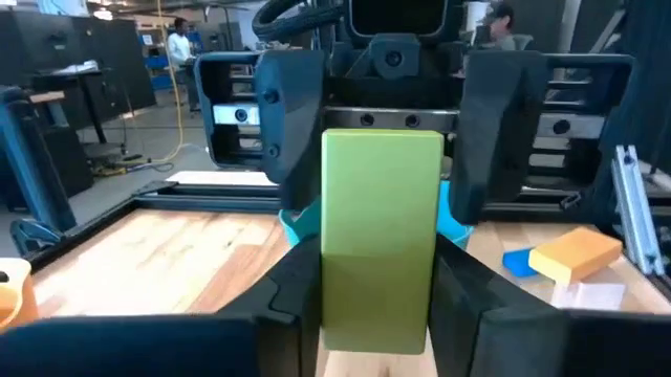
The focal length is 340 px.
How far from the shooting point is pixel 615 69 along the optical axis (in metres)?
0.131

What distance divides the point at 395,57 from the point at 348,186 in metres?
0.091

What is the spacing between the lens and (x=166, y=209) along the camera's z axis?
1.947 feet

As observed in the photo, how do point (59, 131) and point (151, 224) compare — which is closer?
point (151, 224)

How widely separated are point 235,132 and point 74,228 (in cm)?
49.5

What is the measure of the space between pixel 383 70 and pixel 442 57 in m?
0.027

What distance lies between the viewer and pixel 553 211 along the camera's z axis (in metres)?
0.470

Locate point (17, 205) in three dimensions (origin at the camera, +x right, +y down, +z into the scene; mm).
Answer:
(-2531, 115, 2657)

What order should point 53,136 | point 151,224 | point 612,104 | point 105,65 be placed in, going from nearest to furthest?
point 612,104 → point 151,224 → point 53,136 → point 105,65

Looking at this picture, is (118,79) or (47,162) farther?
(118,79)

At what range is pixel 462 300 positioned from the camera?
0.229 feet

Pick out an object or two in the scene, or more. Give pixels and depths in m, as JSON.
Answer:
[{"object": "green block", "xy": [380, 230], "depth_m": 0.086}]

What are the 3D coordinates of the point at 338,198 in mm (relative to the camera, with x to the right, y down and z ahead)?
(0, 2, 85)

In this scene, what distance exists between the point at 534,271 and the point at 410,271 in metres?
0.359

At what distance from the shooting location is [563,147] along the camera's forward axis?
149 millimetres

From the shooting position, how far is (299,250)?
9.0 centimetres

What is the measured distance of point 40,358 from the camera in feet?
0.116

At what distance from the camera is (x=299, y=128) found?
0.336 ft
